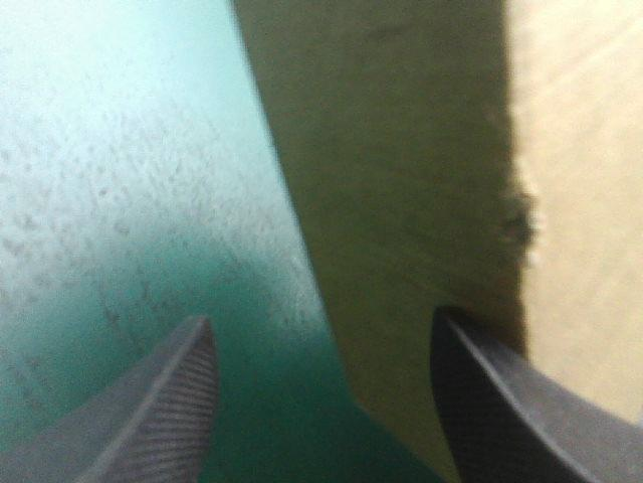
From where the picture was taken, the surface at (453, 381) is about 102 mm away.
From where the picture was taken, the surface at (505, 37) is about 81 mm away.
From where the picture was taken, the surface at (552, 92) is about 87 mm away.
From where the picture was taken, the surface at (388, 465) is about 360 mm away.
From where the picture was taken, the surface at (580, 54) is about 88 mm away.
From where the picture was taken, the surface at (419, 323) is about 136 mm away.
